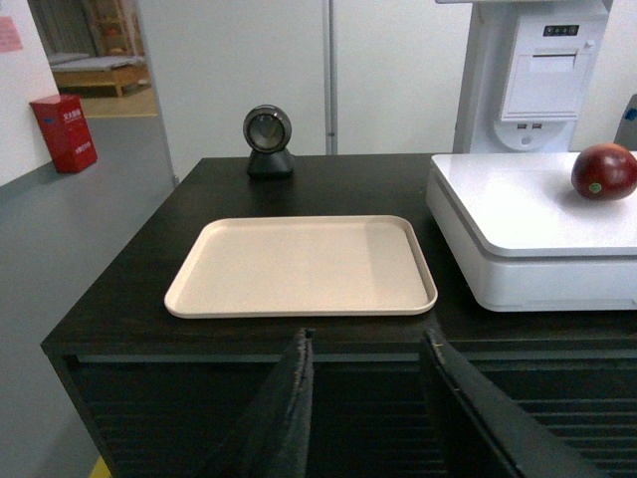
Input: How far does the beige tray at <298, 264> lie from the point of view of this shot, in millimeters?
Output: 515 millimeters
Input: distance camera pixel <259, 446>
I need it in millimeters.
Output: 64 millimeters
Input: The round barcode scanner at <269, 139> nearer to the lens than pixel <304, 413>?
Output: nope
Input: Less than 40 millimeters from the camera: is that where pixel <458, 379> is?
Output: nope
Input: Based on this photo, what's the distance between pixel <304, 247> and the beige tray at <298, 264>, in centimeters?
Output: 4.2 centimeters
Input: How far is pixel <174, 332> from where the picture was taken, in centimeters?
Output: 41.6 centimeters
